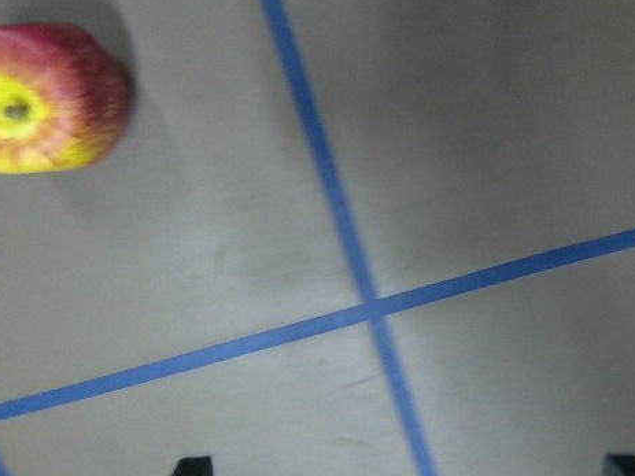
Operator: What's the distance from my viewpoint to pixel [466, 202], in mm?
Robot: approx. 326 mm
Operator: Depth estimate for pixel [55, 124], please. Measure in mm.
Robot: approx. 263 mm
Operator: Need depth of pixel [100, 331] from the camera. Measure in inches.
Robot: approx. 14 in
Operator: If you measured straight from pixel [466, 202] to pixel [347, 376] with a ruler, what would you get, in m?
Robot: approx. 0.12 m
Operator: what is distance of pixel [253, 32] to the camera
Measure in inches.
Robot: approx. 12 in
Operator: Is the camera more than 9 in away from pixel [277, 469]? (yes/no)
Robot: yes
